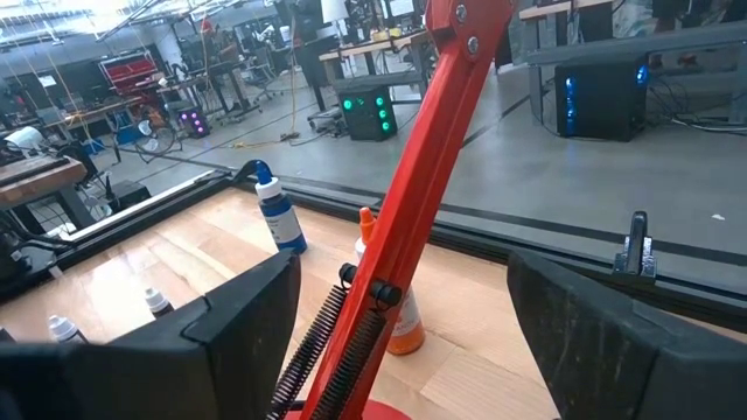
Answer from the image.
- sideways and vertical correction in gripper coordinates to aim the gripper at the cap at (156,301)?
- left 0.23 m, down 0.17 m
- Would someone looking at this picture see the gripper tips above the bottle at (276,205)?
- no
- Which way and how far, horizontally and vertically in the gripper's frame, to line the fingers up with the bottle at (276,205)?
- left 0.12 m, down 0.09 m
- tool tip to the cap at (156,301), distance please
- around 0.37 m
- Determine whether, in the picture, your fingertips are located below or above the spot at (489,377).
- above
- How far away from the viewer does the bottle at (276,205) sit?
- around 0.43 m
